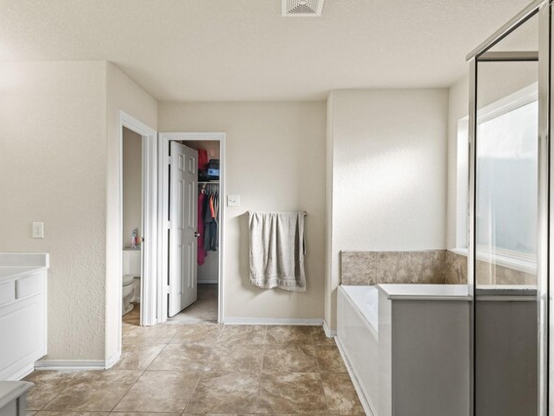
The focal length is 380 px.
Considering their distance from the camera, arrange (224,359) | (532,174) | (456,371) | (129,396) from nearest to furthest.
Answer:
1. (532,174)
2. (456,371)
3. (129,396)
4. (224,359)

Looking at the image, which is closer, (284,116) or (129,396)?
(129,396)

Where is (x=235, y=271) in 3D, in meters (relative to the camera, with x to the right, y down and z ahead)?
(-0.45, 0.69, 4.07)

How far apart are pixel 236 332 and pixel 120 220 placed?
5.24 feet

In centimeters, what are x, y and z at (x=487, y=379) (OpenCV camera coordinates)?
(92, 75, 164)

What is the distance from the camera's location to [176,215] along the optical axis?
4.24 meters

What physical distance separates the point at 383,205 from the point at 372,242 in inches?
14.6

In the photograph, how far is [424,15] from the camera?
7.30ft

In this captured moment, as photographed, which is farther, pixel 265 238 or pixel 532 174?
pixel 265 238

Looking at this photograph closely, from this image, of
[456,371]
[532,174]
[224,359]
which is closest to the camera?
[532,174]

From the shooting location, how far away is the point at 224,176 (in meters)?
4.01

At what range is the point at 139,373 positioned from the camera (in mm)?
2869

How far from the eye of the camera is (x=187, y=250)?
4597 millimetres

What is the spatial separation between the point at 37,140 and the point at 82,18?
112cm

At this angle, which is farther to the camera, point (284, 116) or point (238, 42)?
point (284, 116)

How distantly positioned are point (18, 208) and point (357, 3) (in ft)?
9.29

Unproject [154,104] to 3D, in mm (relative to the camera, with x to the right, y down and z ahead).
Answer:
(-1294, -1088, 3954)

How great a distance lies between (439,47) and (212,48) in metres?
1.61

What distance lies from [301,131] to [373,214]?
1.19 meters

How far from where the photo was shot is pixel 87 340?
2.91 m

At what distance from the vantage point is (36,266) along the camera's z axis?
9.42ft

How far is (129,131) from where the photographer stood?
16.5 feet

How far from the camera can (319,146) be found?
4029 mm
